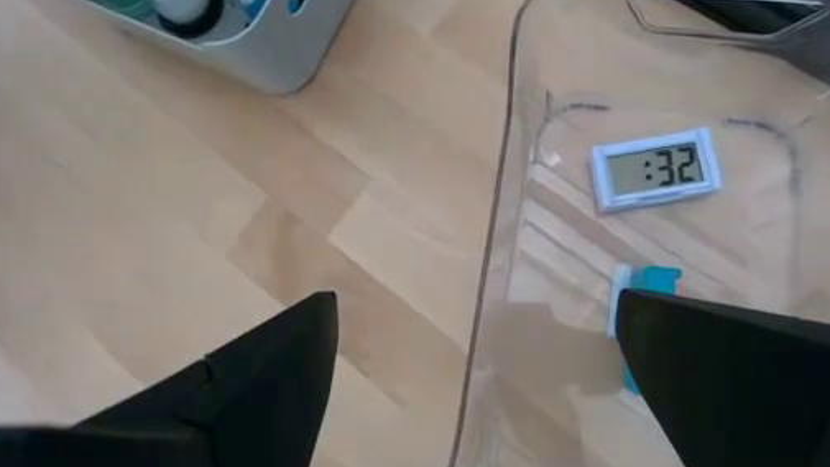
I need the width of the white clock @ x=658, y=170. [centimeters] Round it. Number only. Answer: 4
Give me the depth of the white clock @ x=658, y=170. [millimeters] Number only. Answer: 289
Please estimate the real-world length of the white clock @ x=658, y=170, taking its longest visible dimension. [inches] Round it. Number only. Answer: 3
